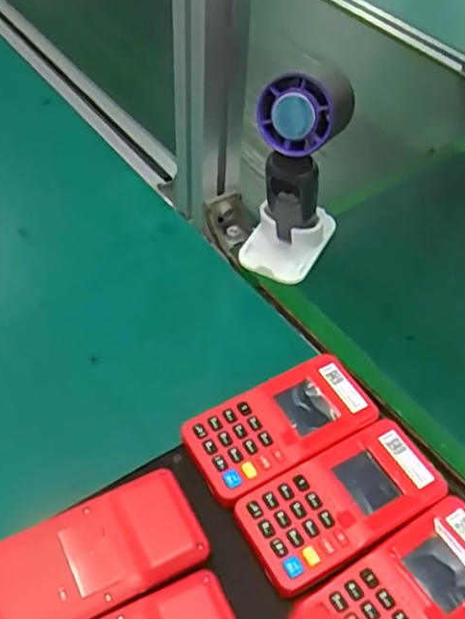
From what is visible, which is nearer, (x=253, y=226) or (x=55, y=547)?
(x=55, y=547)

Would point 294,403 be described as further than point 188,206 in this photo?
No

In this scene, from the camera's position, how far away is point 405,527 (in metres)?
0.36

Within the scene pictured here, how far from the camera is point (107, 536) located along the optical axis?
1.158 feet

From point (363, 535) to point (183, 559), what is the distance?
10.5cm

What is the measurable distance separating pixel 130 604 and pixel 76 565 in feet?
0.12

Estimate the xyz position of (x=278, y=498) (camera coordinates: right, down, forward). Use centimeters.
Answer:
(2.7, 11.4, 37.6)

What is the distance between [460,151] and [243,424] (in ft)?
1.43

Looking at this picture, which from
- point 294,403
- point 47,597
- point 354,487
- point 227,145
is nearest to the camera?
point 47,597

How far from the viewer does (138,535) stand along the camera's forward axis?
1.163 ft

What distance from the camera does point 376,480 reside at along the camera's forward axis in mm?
386

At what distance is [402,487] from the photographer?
38.2 centimetres

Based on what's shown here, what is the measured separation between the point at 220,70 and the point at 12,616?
41.3 cm

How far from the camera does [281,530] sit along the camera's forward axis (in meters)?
0.36

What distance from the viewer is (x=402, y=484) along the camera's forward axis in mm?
383

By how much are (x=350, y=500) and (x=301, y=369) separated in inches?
3.84

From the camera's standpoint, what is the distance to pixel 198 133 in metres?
0.55

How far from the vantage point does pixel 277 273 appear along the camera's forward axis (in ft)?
1.72

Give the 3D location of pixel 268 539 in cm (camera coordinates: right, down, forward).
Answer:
(2.1, 13.3, 36.0)

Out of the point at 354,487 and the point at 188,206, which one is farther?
the point at 188,206

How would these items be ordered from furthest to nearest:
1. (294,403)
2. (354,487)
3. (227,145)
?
(227,145), (294,403), (354,487)

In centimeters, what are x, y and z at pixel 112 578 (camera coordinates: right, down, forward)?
(-6.5, 14.7, 34.0)
